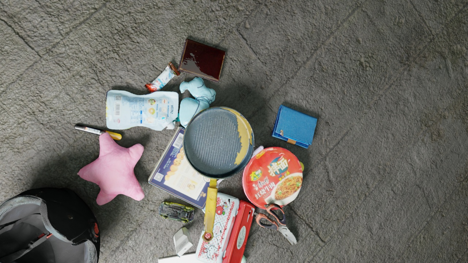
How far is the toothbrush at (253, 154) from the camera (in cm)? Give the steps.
Opposite edges: (216, 183), (262, 145)
Actual size parallel to the image plane ≈ 16.9 cm
Size in the image = sqrt((262 - 216)^2 + (183 - 145)^2) = 60 px
Focal length ≈ 340 px
Depth = focal length * actual size / size in the image = 340 * 16.9 / 60 = 95.8 cm
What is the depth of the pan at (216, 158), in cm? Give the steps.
Opposite edges: (252, 131), (202, 238)
Actual size parallel to the image plane ≈ 31.7 cm
Size in the image = sqrt((252 - 202)^2 + (238 - 131)^2) = 118 px
Depth = focal length * actual size / size in the image = 340 * 31.7 / 118 = 91.3 cm
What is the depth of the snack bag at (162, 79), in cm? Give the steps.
Opposite edges: (148, 91), (176, 67)
Actual size parallel to the image plane ≈ 10.1 cm
Size in the image = sqrt((176 - 148)^2 + (91 - 67)^2) = 37 px
Depth = focal length * actual size / size in the image = 340 * 10.1 / 37 = 92.8 cm
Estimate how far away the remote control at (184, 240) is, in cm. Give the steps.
Opposite edges: (184, 227), (179, 256)
Actual size parallel to the image plane ≈ 8.4 cm
Size in the image = sqrt((184 - 179)^2 + (256 - 227)^2) = 29 px
Depth = focal length * actual size / size in the image = 340 * 8.4 / 29 = 98.5 cm
